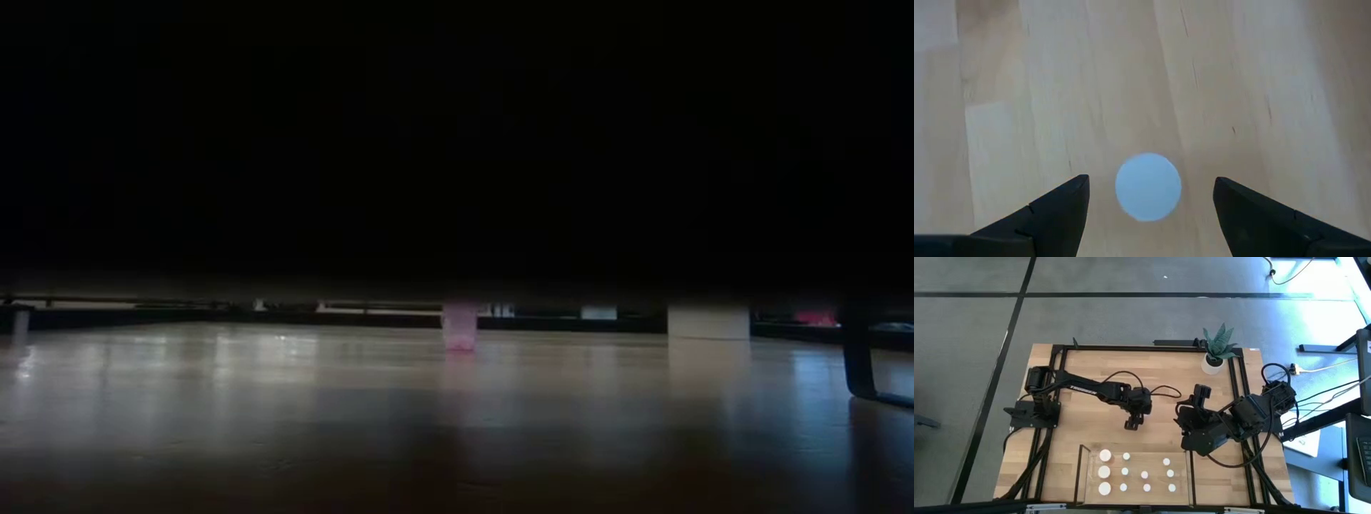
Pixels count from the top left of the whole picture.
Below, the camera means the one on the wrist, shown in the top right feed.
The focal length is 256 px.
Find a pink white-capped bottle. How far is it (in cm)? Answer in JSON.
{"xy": [1148, 186], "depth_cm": 9.9}
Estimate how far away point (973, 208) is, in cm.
16.6
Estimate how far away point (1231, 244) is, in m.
0.09
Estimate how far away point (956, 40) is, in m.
0.18
